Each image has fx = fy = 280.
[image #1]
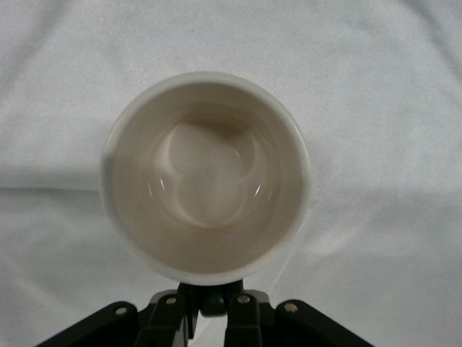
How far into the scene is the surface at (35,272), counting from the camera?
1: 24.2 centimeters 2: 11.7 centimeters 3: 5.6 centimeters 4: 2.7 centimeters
1

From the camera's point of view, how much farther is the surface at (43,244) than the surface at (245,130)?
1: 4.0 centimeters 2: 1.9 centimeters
1

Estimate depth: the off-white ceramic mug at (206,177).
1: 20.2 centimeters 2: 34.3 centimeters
1

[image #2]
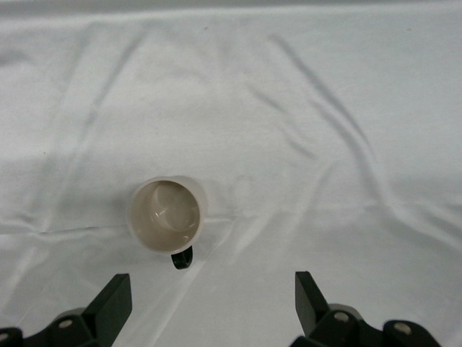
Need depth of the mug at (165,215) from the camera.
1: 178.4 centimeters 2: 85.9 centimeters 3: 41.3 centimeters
3

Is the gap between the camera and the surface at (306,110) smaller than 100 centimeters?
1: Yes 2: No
1

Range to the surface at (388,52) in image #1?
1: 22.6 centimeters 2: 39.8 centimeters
1

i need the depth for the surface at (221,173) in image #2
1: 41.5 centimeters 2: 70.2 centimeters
1

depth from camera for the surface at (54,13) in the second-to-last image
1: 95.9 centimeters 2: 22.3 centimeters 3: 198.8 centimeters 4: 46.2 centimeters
2

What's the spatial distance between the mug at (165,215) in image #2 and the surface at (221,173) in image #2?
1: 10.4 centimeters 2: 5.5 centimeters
1

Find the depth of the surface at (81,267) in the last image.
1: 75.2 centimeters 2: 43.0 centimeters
2

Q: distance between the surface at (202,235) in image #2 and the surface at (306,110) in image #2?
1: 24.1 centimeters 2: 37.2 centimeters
1

